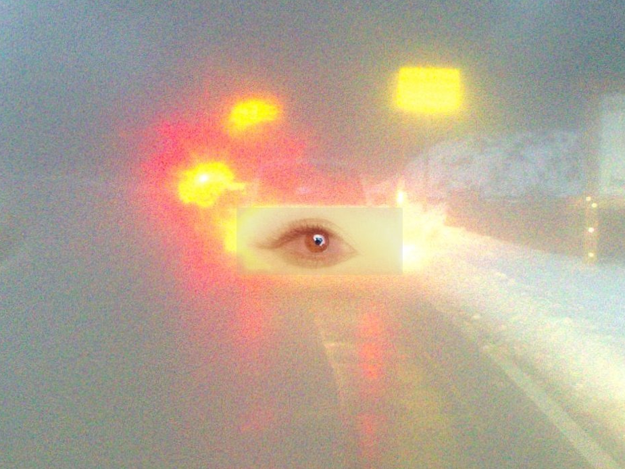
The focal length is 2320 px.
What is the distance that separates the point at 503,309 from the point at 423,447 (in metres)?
13.7

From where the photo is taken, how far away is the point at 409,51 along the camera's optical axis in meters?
34.4

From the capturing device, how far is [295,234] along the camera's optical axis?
24039 mm

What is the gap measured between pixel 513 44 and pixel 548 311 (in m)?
15.0

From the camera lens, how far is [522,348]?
57.5ft

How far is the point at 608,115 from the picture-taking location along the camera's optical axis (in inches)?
1108

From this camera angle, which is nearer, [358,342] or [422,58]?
[358,342]

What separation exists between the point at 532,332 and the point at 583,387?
4.02 m

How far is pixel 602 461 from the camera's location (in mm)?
11543

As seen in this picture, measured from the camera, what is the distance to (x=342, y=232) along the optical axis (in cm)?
2397

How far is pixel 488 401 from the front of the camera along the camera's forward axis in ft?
114

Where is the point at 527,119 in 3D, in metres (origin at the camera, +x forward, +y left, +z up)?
(34.49, -3.21, 1.71)

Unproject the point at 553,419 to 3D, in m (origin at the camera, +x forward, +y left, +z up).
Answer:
(13.26, -1.38, -1.05)

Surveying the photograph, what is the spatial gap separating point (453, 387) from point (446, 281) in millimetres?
8774

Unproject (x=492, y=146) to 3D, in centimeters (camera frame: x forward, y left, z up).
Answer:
(3442, -267, 130)

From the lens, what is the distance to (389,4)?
34.5 metres

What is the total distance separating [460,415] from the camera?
34.6 metres

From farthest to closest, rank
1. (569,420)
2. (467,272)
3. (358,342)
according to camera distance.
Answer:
(467,272)
(358,342)
(569,420)

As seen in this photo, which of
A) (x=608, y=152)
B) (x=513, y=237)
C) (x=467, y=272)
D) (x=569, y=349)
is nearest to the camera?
(x=569, y=349)

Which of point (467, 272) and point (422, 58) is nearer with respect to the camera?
point (467, 272)

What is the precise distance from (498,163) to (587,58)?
2037 mm

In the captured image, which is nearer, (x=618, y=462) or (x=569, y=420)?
(x=618, y=462)

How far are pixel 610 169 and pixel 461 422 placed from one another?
745 centimetres
